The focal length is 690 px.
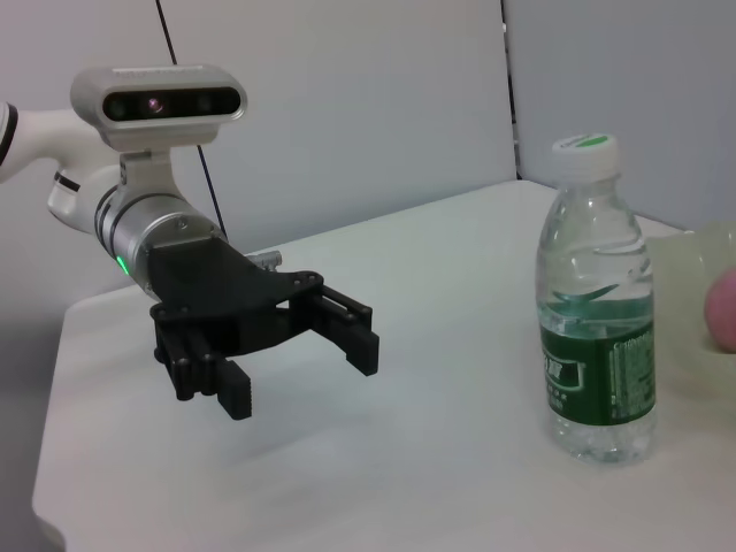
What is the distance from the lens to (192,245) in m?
0.407

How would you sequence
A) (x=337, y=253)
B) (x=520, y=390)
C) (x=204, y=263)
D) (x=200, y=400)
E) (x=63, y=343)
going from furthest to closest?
(x=337, y=253) → (x=63, y=343) → (x=200, y=400) → (x=520, y=390) → (x=204, y=263)

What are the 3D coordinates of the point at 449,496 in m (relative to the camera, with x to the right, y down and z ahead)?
(0.041, 0.123, 0.393)

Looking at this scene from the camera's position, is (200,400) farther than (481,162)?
No

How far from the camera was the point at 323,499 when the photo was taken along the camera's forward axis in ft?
1.344

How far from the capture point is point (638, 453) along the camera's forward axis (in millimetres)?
390

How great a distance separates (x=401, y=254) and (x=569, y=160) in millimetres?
436

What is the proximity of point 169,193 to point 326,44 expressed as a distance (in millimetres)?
453

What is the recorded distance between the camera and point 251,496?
0.425 meters

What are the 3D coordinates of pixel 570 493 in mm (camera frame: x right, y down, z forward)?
(105, 117, 378)

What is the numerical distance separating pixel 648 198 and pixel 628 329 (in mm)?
412

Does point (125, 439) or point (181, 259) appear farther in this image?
point (125, 439)

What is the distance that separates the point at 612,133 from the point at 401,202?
0.289 meters

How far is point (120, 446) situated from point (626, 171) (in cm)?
56.0

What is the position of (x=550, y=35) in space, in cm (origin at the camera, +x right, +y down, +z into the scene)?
(19.8, -27.6, 79.7)

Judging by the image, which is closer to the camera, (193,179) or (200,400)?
(200,400)

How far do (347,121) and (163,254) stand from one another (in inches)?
20.21

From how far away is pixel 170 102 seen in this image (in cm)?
36.0

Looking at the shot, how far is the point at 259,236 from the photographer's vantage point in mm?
891

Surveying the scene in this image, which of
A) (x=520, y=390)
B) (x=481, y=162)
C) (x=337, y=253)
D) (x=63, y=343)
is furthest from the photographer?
(x=481, y=162)

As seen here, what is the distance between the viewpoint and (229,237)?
0.880 metres

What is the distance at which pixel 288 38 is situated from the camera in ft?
2.659

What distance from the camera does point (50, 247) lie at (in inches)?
31.54
